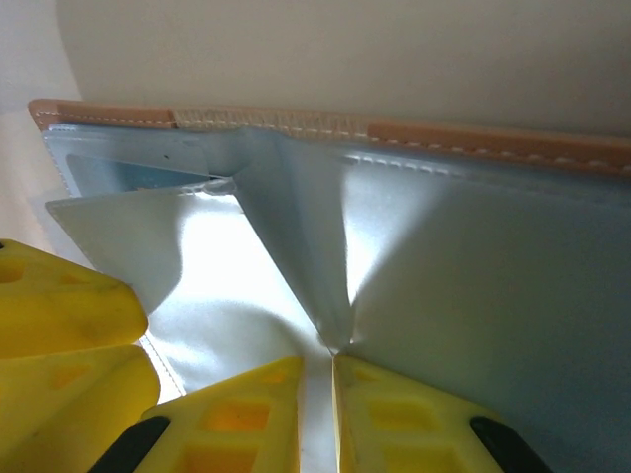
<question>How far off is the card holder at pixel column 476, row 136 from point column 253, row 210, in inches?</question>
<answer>~1.6 inches</answer>
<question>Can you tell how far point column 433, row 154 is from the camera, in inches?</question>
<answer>~2.1 inches</answer>
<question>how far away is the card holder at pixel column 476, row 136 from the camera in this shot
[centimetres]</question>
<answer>~5.1 centimetres</answer>
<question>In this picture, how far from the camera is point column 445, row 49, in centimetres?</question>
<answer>~4.9 centimetres</answer>
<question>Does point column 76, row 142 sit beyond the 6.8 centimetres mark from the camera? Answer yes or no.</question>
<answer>Yes</answer>
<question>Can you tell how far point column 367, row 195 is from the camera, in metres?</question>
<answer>~0.062 metres</answer>
